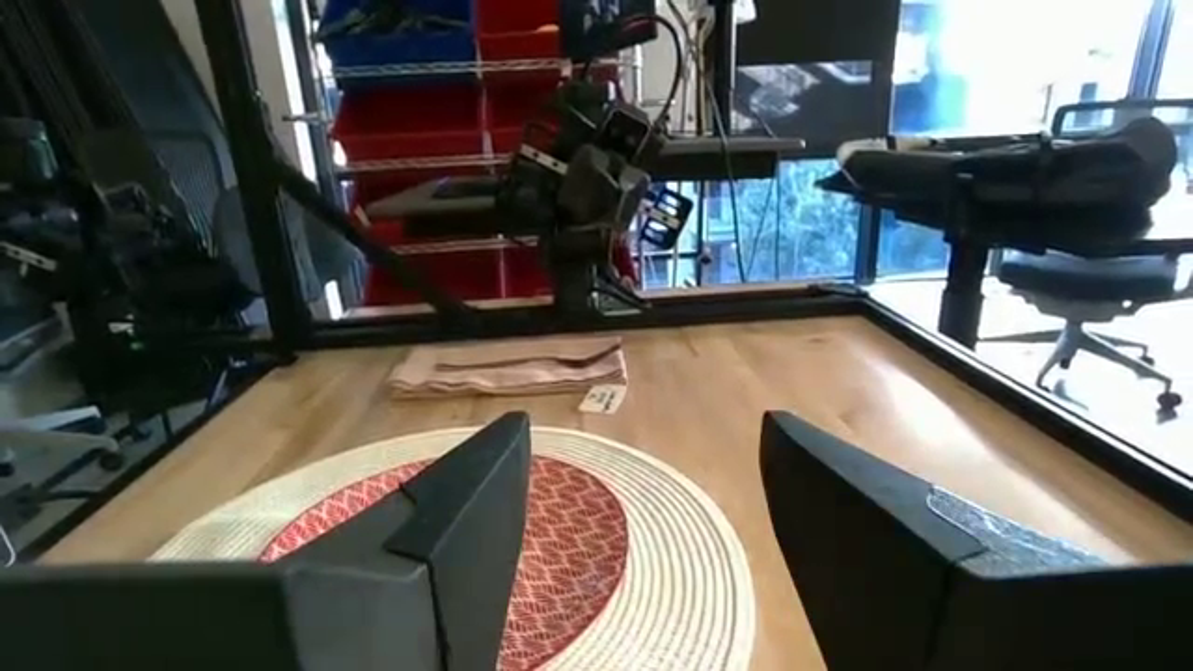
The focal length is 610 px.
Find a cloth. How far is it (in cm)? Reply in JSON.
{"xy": [565, 364], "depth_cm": 64.9}
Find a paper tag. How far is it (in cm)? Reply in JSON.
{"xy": [606, 394], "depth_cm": 58.0}
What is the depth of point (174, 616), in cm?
3.4
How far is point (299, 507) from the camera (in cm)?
40.8
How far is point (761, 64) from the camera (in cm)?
304.7
